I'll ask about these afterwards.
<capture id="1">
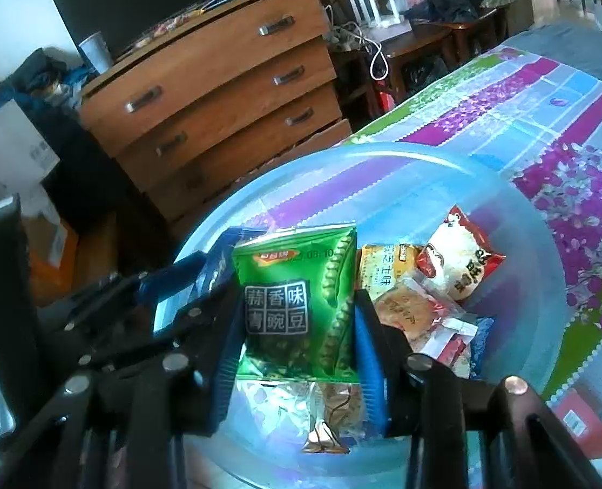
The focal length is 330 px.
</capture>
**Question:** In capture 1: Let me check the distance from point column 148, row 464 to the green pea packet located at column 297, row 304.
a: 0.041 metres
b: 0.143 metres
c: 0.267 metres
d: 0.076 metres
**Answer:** d

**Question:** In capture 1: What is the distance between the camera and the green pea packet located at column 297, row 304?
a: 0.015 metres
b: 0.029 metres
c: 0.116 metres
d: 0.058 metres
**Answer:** c

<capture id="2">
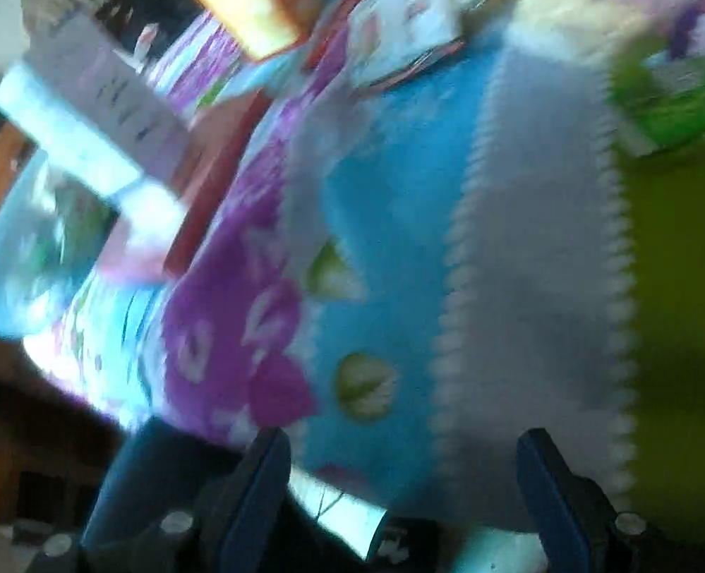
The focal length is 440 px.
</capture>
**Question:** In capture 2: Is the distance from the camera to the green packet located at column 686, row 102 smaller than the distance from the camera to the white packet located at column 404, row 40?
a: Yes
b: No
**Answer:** a

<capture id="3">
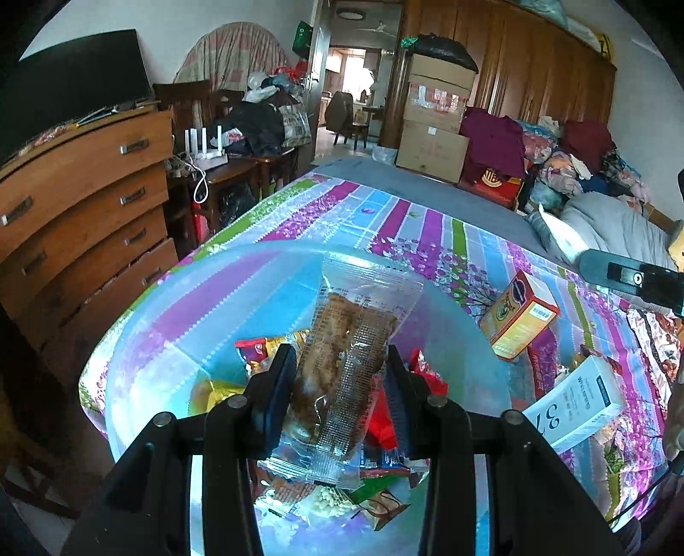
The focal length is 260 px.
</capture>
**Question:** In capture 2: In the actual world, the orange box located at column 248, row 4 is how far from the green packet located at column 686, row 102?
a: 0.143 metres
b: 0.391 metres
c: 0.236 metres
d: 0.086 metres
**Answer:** b

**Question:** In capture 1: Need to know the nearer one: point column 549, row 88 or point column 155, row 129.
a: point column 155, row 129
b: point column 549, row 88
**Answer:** b

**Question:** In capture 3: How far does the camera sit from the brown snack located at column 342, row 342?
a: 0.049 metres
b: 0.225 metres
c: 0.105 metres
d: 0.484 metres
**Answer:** c

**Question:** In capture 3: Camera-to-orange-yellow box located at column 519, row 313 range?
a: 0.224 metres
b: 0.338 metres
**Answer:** b

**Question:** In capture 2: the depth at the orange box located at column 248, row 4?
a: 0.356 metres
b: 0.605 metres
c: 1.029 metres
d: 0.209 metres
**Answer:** a

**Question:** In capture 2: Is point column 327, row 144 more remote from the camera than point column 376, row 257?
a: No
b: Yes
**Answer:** b

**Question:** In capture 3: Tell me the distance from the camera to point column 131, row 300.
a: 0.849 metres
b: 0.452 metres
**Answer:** a

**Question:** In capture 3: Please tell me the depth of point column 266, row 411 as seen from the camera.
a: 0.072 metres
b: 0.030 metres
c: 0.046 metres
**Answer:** a

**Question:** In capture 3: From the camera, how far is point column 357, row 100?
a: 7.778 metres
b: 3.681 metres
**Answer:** b

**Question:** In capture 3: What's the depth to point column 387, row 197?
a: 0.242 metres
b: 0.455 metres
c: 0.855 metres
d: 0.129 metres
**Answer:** c

